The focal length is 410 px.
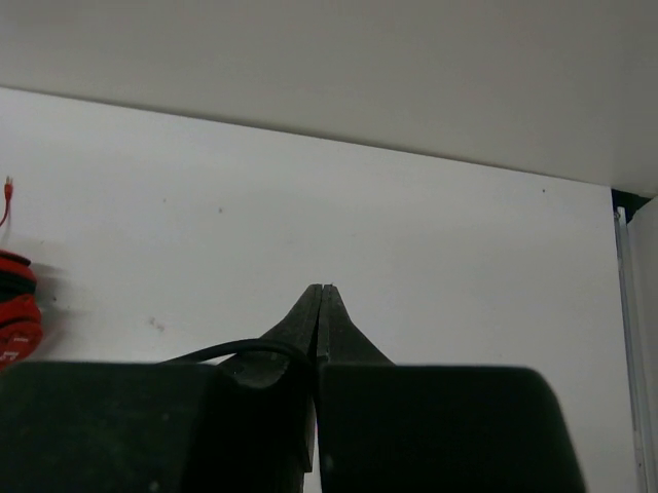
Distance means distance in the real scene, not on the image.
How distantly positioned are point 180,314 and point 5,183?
0.33 meters

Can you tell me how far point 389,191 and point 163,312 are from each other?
33.0cm

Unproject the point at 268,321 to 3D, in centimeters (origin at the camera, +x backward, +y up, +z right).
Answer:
(-48.4, -9.4, -8.3)

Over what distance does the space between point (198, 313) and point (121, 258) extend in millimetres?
132

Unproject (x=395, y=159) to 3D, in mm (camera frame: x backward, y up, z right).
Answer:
(-580, 120, 82)

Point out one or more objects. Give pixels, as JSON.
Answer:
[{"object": "cable", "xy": [238, 350]}]

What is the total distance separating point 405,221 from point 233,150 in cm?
26.8

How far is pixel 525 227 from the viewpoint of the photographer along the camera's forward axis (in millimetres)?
536

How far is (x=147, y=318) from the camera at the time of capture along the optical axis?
1.592ft

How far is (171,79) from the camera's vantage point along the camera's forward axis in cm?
54.7

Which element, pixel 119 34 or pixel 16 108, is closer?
pixel 119 34

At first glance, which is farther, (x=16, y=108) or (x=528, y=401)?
(x=16, y=108)

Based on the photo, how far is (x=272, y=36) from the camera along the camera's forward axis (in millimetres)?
446

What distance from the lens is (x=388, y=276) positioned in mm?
508

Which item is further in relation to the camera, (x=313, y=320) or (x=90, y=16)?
(x=90, y=16)

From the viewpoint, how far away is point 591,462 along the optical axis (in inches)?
16.61

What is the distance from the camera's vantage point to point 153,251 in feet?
1.71

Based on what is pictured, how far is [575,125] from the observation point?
0.47 m
